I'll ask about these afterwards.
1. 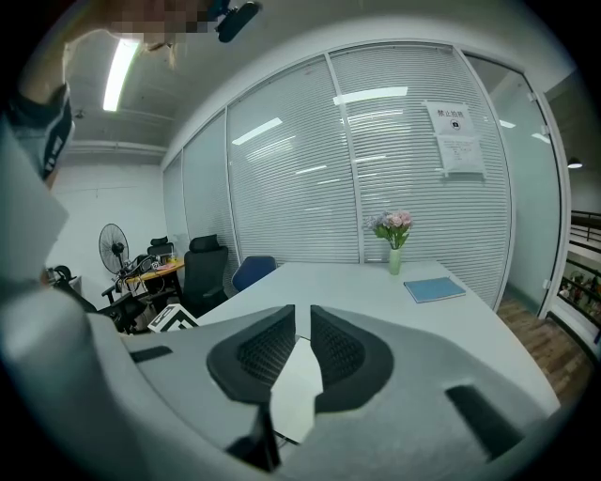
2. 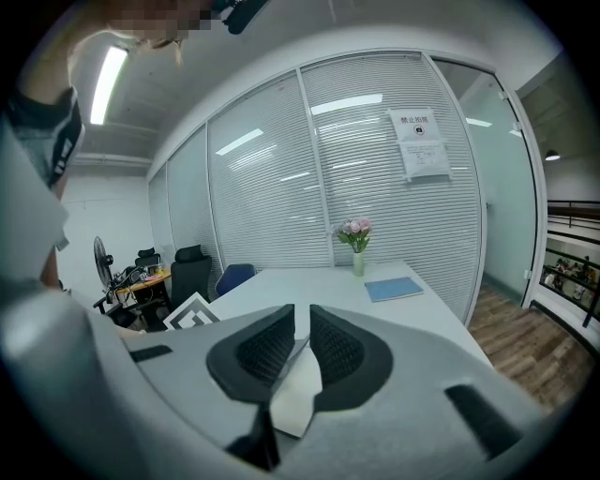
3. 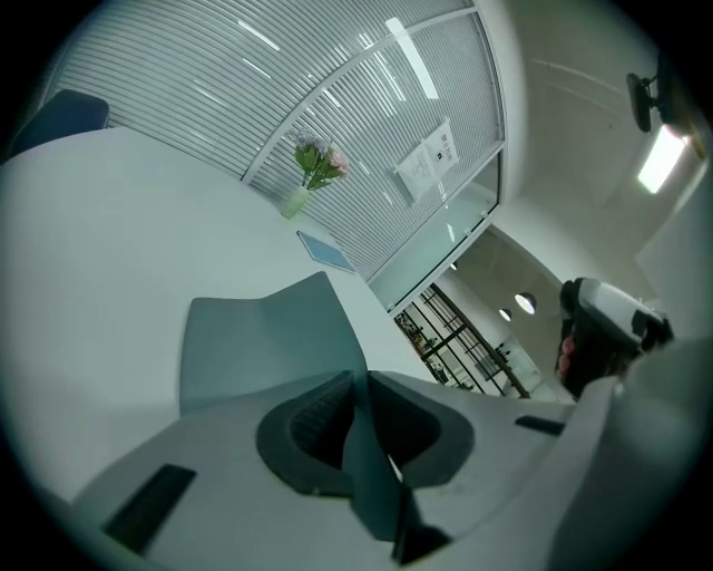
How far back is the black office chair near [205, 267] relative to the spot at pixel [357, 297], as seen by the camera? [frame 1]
approximately 698mm

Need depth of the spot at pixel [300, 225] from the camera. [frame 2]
approximately 973mm

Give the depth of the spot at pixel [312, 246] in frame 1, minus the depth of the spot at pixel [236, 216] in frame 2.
-184mm

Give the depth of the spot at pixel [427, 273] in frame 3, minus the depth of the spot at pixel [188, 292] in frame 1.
888mm

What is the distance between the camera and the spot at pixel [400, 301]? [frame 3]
approximately 2098mm

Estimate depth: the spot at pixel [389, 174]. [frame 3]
approximately 797mm

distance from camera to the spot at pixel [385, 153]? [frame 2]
approximately 715mm

